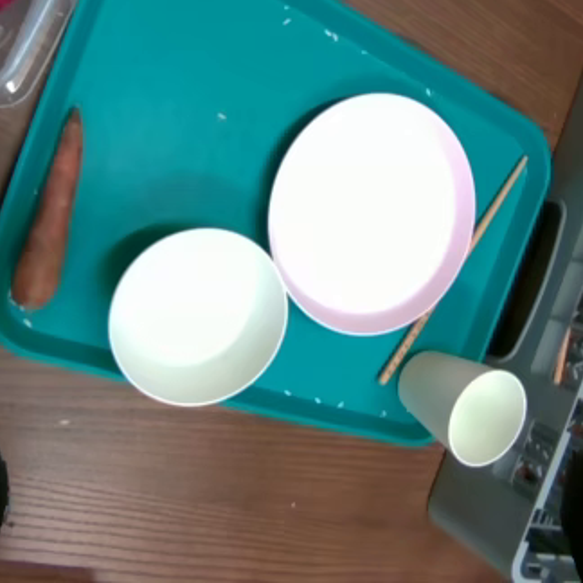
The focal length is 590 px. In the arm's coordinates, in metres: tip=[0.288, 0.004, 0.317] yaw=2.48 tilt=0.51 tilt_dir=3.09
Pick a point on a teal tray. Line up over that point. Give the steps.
Teal tray: pixel (215, 51)
Going straight down, the gripper lands at: (82, 234)
Error right in the image ~ 0.092 m
Error up in the image ~ 0.122 m
Image right, in the arm's axes = (cos(yaw), sin(yaw)) = (cos(2.48), sin(2.48)) = (-0.789, 0.614)
Image up, in the arm's axes = (-sin(yaw), cos(yaw)) = (-0.614, -0.789)
Move = error right * image right + error up * image up = 0.092 * (-0.789, 0.614) + 0.122 * (-0.614, -0.789) = (-0.147, -0.040) m
Target = tip + move = (0.288, 0.004) + (-0.147, -0.040) = (0.141, -0.036) m
Length of the move = sqrt((-0.147)**2 + (-0.040)**2) = 0.152 m
Lined up before moving (within 0.02 m)? 0.152 >= 0.02, so no
